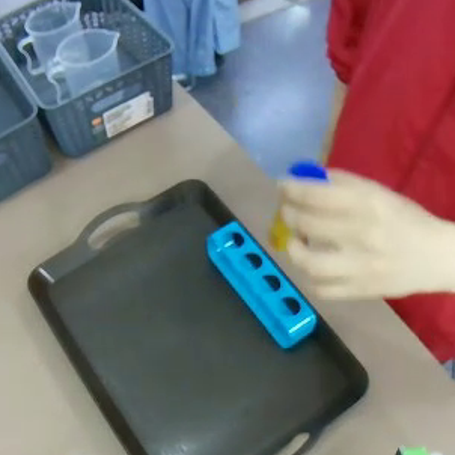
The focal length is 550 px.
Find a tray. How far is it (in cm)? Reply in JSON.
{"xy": [213, 409], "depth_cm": 64.9}
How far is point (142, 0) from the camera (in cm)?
175.5
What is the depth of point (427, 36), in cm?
49.3
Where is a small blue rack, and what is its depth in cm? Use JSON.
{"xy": [240, 258], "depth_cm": 67.1}
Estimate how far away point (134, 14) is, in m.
0.80
